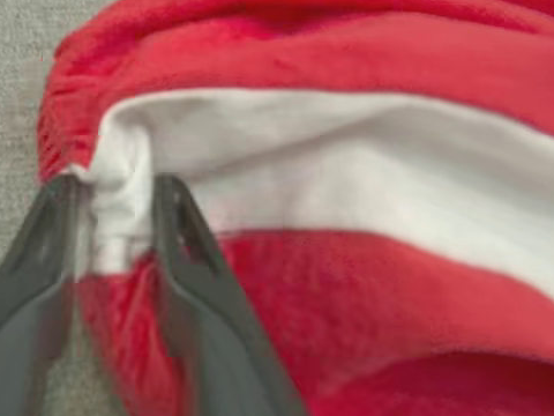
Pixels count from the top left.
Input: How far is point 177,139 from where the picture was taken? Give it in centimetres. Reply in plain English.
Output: The depth is 8.8 centimetres.
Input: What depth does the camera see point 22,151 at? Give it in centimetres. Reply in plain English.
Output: Somewhere near 10.8 centimetres.
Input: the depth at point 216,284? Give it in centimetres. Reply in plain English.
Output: Roughly 7.7 centimetres from the viewpoint.
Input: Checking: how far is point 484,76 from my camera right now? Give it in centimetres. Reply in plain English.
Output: Point 484,76 sits about 8.5 centimetres away.
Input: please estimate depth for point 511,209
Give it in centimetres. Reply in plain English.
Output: Looks like 8.9 centimetres.
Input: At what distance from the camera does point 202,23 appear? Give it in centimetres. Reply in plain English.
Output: It's about 9.8 centimetres away.
